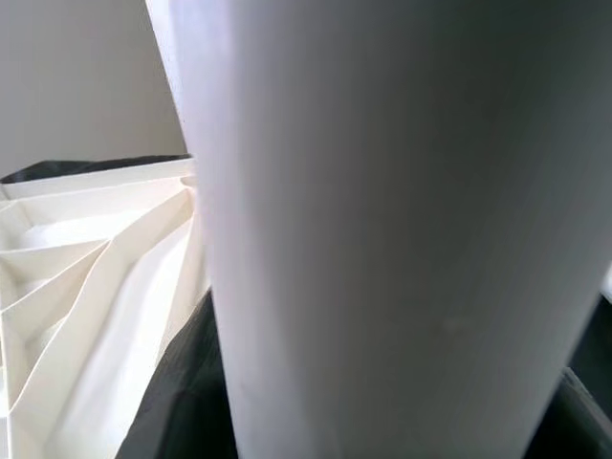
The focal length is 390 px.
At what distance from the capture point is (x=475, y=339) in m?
0.052

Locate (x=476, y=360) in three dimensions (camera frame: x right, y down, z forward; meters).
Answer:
(0.024, 0.019, 0.054)

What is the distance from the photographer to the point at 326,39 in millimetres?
42

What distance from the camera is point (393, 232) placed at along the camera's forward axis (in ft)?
0.151

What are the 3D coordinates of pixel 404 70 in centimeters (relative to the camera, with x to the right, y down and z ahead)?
(1.1, -1.6, 4.1)

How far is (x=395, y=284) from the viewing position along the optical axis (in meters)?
0.048

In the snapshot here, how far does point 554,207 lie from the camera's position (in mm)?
47

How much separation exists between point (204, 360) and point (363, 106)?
48 millimetres

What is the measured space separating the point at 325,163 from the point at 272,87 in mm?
11

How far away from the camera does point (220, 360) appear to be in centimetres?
6.4

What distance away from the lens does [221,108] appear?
65 mm

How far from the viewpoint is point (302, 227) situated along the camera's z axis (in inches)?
1.91

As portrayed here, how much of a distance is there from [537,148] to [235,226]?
0.039m

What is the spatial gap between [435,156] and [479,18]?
0.046 feet

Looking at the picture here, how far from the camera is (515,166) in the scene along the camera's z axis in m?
0.044

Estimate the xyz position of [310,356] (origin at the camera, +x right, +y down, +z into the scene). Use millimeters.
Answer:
(1, 18, 53)

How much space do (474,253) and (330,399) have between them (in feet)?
0.094
